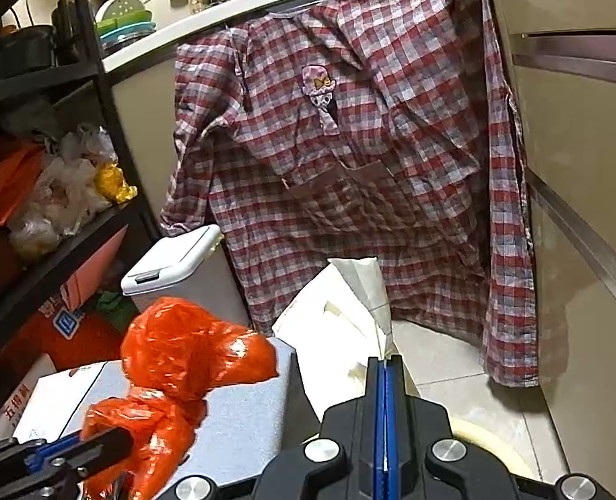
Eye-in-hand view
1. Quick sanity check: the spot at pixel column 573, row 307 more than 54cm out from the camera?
nope
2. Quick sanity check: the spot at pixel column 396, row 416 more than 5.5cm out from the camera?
yep
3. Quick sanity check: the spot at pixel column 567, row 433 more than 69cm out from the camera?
nope
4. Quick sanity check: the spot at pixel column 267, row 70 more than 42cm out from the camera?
yep
